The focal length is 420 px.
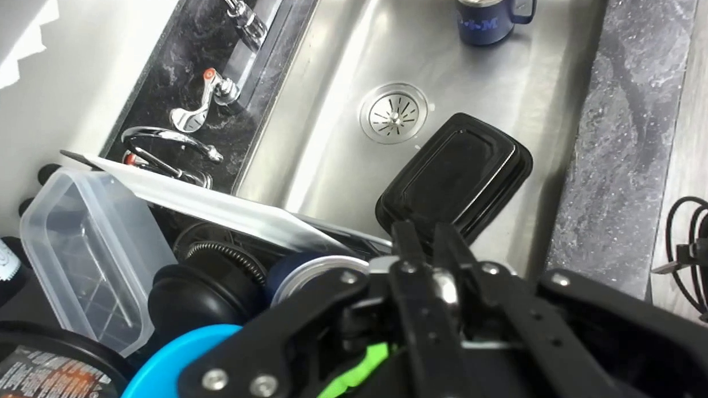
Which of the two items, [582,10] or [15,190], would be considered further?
[582,10]

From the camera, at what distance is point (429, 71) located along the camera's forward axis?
0.733 metres

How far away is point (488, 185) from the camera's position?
597 millimetres

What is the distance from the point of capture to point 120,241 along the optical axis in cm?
37.0

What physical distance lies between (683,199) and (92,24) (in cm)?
75.8

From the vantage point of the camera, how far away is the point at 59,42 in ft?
1.515

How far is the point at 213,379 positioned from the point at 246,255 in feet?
0.813

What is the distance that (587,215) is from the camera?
1.419 ft

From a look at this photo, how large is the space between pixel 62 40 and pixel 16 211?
0.638 ft

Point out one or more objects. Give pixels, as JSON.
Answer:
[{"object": "knife", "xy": [444, 287]}]

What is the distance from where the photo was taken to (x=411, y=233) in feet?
0.515

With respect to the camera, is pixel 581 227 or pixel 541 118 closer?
pixel 581 227

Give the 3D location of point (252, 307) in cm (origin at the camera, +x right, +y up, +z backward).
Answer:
(-7.5, -8.0, -31.0)

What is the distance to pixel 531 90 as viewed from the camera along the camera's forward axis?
0.661 meters

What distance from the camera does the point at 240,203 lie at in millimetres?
255

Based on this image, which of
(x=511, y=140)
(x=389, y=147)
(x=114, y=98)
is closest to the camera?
(x=114, y=98)

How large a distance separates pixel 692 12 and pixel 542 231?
0.298 meters

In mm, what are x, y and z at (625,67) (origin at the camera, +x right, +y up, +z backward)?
(304, 147, -472)
